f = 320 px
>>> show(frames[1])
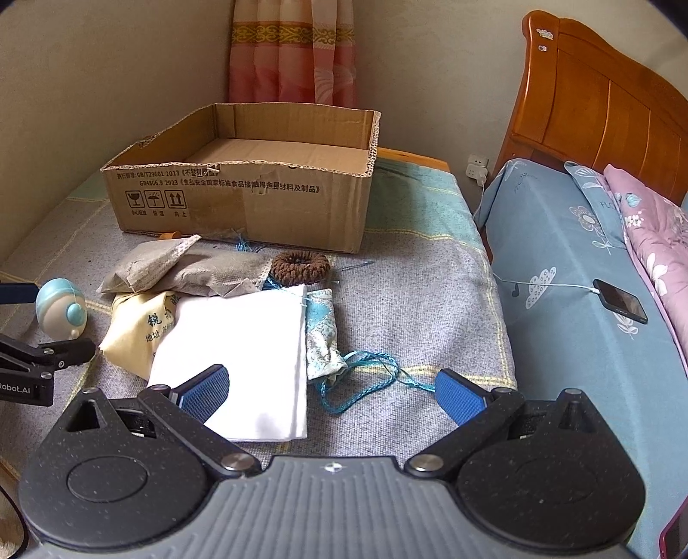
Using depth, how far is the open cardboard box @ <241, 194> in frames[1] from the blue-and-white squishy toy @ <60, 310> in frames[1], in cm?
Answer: 16.5 centimeters
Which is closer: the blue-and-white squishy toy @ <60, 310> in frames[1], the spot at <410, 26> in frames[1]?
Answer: The blue-and-white squishy toy @ <60, 310> in frames[1]
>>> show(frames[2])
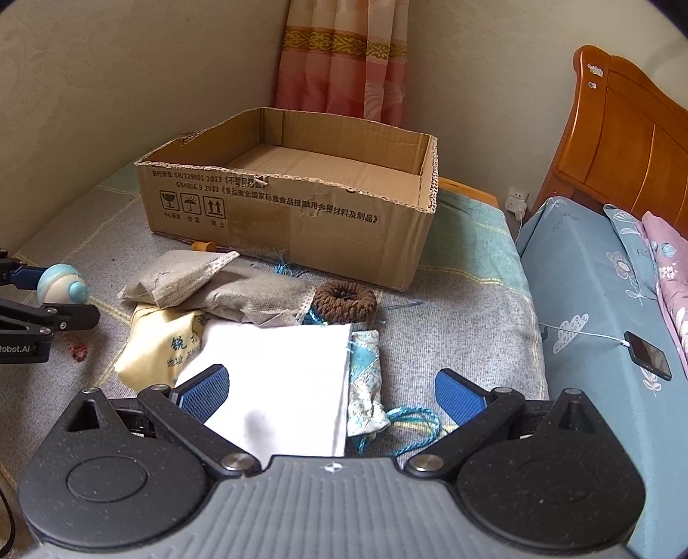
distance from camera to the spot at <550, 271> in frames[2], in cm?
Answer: 76.4 centimeters
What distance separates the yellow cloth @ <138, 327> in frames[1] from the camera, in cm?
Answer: 17.7 centimeters
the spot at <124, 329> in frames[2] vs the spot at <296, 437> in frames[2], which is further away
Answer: The spot at <124, 329> in frames[2]
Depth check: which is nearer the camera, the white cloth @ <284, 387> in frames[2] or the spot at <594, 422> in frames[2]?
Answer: The spot at <594, 422> in frames[2]
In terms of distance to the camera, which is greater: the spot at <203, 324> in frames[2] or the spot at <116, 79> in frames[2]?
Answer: The spot at <116, 79> in frames[2]
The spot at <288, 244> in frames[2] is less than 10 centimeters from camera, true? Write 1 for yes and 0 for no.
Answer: 0
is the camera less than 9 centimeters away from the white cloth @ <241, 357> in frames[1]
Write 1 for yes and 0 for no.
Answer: 0
